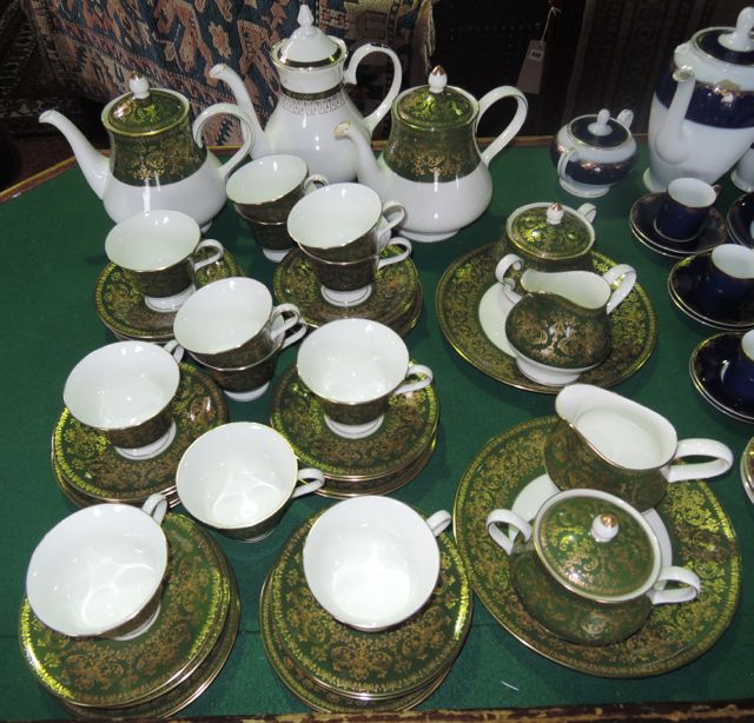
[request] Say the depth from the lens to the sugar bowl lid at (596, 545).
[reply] approximately 26.4 inches
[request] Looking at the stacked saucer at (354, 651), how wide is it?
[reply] approximately 5.5 inches
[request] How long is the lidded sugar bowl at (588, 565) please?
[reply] approximately 5.6 inches
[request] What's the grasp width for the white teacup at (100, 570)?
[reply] approximately 3.9 inches
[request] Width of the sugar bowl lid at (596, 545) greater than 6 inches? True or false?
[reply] false
